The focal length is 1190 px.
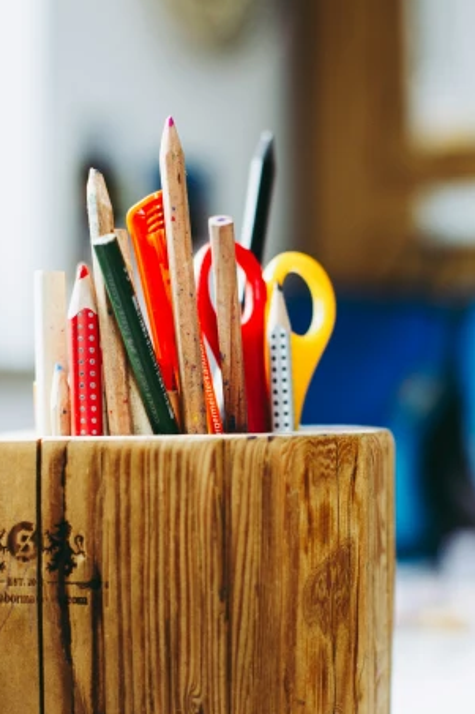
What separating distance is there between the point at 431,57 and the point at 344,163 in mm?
165

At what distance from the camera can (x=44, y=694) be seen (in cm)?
39

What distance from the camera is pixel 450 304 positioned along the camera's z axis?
142cm

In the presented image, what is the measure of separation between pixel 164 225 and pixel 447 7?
1.16 metres

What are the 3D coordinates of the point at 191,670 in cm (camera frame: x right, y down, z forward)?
(-1, 10, 38)

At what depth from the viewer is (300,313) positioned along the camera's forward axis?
1.40 meters

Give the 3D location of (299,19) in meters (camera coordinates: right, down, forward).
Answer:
(0.08, -0.44, 1.58)

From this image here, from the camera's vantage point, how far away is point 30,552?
0.39m

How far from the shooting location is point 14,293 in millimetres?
1079

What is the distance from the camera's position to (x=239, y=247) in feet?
1.52

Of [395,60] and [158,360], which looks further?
[395,60]

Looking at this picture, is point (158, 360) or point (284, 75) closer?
point (158, 360)

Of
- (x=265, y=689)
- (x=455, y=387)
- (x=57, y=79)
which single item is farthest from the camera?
(x=455, y=387)

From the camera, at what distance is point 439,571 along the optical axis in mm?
1330

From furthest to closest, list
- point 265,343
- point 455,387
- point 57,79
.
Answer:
point 455,387 > point 57,79 > point 265,343

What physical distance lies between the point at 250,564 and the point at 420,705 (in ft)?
1.51

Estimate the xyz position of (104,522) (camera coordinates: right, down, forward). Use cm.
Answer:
(-4, 5, 38)

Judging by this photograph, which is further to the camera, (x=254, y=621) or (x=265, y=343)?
(x=265, y=343)

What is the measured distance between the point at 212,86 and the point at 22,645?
3.59 feet

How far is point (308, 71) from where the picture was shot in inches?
62.4

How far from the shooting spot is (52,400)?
426 mm

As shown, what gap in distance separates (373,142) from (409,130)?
0.05m

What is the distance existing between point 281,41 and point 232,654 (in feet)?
4.20
